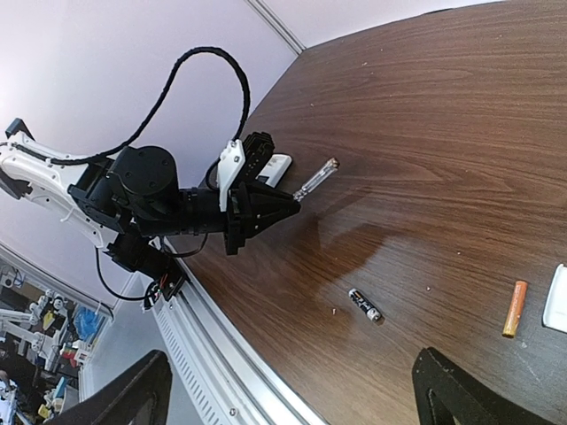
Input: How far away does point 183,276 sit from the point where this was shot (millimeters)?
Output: 543 millimeters.
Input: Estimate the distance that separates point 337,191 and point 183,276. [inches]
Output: 13.4 inches.
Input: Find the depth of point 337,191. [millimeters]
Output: 395 millimeters.
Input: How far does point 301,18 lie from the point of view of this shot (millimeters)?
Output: 776 millimeters.
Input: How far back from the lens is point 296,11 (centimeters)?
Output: 76.2 centimeters.
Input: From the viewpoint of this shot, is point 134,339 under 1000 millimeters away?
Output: Yes.
